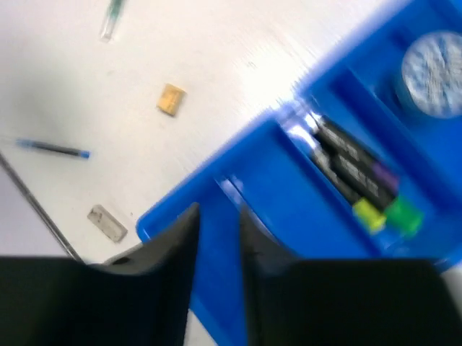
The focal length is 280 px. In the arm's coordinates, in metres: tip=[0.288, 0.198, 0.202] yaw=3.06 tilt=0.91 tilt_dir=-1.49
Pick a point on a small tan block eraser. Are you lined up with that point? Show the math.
Small tan block eraser: at (169, 102)
Spot straight below the gripper: (256, 192)
Error right in the image ≈ -0.106 m
Error up in the image ≈ 0.107 m
Image right, in the arm's axes = (cos(yaw), sin(yaw)) = (cos(3.06), sin(3.06)) = (-0.997, 0.082)
Image up, in the arm's axes = (-sin(yaw), cos(yaw)) = (-0.082, -0.997)
Move = error right × image right + error up × image up = -0.106 × (-0.997, 0.082) + 0.107 × (-0.082, -0.997) = (0.097, -0.115) m
Target = tip + move = (0.288, 0.198) + (0.097, -0.115) = (0.385, 0.083) m
Length of the move = √(0.097² + (-0.115)²) = 0.150 m
Lined up (within 0.02 m)? 0.150 ≥ 0.02, so no
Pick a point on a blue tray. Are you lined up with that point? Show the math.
Blue tray: at (260, 171)
Spot straight below the gripper: (256, 192)
Error right in the image ≈ 0.004 m
Error up in the image ≈ 0.024 m
Image right, in the arm's axes = (cos(yaw), sin(yaw)) = (cos(3.06), sin(3.06)) = (-0.997, 0.082)
Image up, in the arm's axes = (-sin(yaw), cos(yaw)) = (-0.082, -0.997)
Move = error right × image right + error up × image up = 0.004 × (-0.997, 0.082) + 0.024 × (-0.082, -0.997) = (-0.006, -0.024) m
Target = tip + move = (0.288, 0.198) + (-0.006, -0.024) = (0.282, 0.174) m
Length of the move = √((-0.006)² + (-0.024)²) = 0.025 m
Lined up (within 0.02 m)? 0.025 ≥ 0.02, so no
